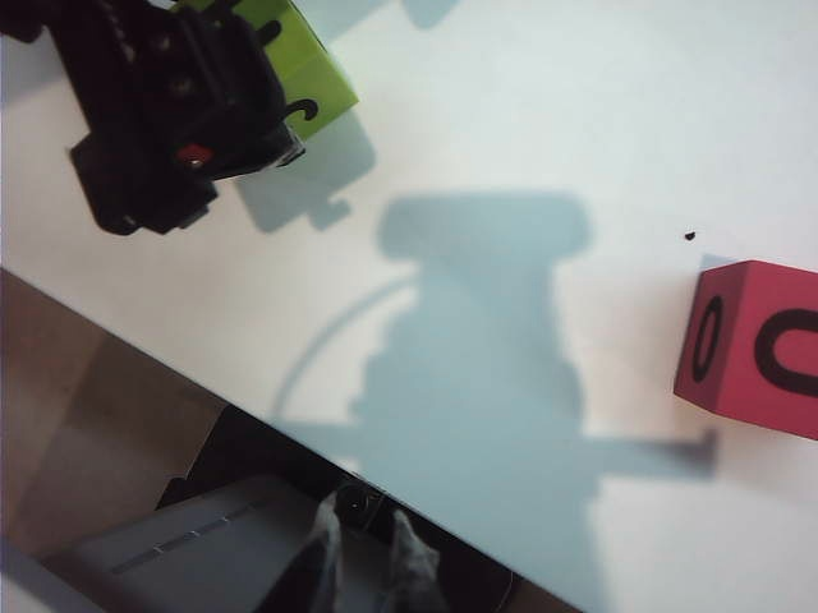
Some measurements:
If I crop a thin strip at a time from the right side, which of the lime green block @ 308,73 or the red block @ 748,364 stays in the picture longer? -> the lime green block
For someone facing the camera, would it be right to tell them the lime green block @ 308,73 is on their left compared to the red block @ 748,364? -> no
